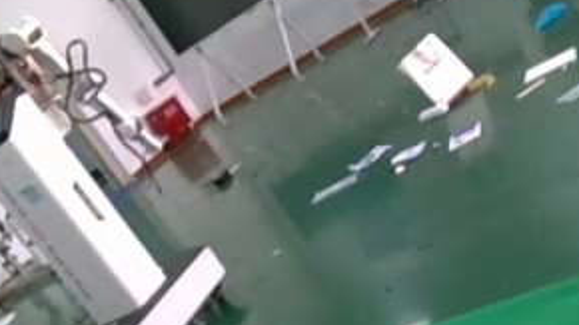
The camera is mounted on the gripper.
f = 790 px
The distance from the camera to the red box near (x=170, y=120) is eight hundred twenty-three centimetres.
